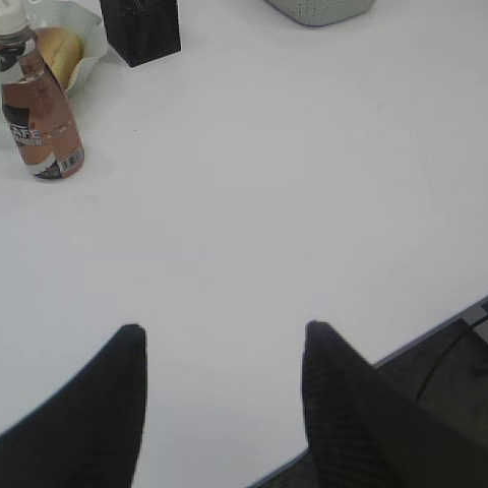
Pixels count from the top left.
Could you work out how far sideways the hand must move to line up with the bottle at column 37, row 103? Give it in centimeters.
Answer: 15.6 to the left
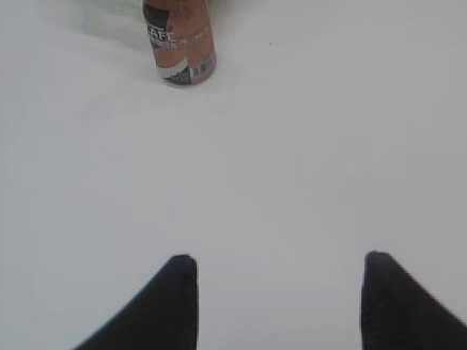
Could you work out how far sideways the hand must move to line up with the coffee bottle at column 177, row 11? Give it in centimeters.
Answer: 8.2 to the left
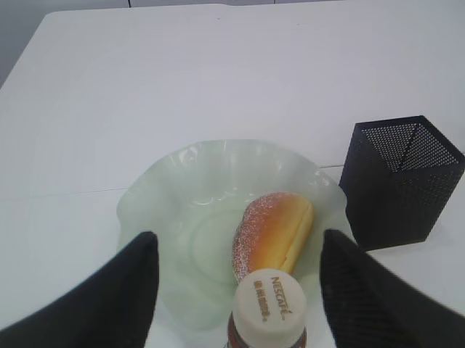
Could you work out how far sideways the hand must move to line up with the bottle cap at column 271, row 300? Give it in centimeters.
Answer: 1.4 to the right
